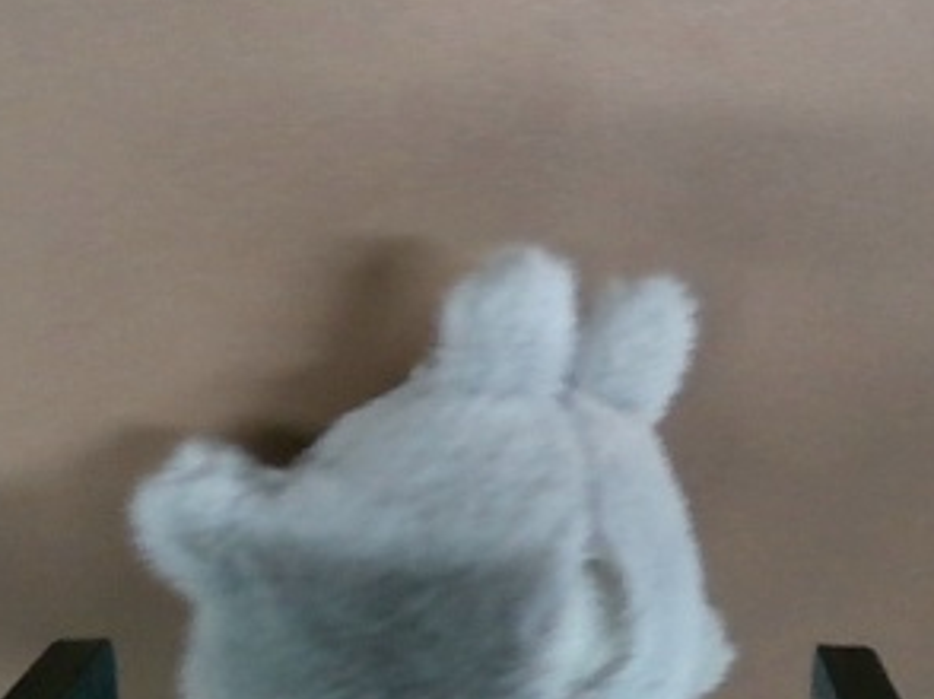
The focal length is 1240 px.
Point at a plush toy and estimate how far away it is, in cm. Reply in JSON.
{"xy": [455, 630], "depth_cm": 18.2}
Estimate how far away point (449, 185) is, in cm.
23.3
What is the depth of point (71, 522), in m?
0.220
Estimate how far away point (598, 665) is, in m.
0.187
